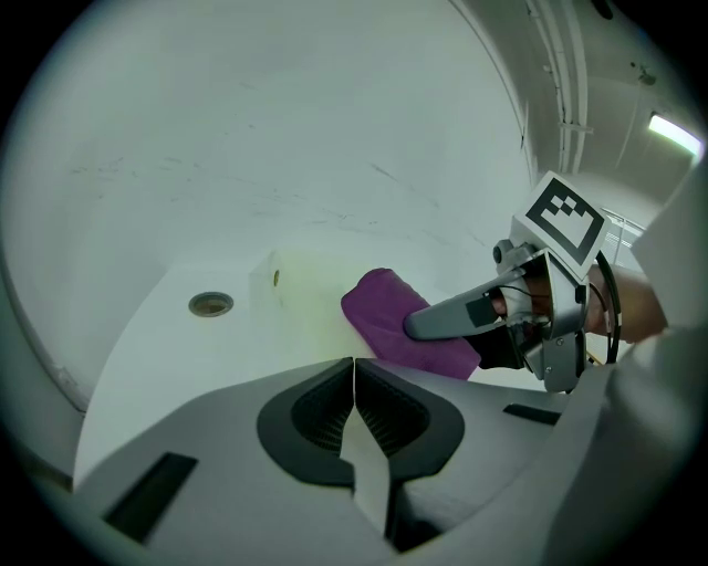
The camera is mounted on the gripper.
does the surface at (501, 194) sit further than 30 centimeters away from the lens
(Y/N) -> Y
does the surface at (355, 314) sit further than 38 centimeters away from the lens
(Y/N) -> N
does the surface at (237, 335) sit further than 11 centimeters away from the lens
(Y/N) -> Y
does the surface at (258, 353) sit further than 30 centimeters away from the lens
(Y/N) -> N
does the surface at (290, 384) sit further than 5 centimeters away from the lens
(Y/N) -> Y
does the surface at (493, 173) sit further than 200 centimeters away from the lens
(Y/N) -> N
